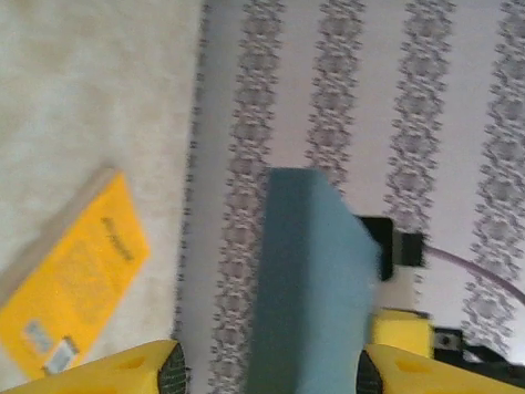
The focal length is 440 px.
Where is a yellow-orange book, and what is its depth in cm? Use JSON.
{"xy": [47, 309], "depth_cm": 40.1}
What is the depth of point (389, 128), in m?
0.70
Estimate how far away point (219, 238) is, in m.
0.77
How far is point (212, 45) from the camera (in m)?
0.78
